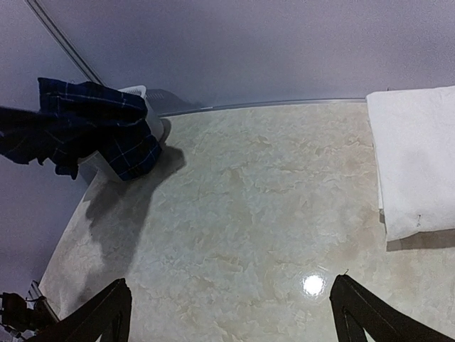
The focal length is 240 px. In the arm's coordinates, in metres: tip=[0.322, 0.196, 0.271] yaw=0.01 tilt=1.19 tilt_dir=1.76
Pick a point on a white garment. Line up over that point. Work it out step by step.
White garment: pixel (411, 121)
Spot straight below the gripper: (311, 322)
Error right in the image ≈ 0.217 m
Error up in the image ≈ 0.211 m
Image right, in the arm's axes = (cos(yaw), sin(yaw)) = (cos(0.01), sin(0.01)) = (1.000, 0.010)
Image up, in the arm's axes = (-sin(yaw), cos(yaw)) = (-0.010, 1.000)
Move = error right × image right + error up × image up = 0.217 × (1.000, 0.010) + 0.211 × (-0.010, 1.000) = (0.215, 0.213) m
New position = tip + move = (0.322, 0.196) + (0.215, 0.213) = (0.537, 0.409) m
Length of the move = √(0.215² + 0.213²) = 0.303 m
Lined up before the move (within 0.02 m)? 0.303 ≥ 0.02, so no
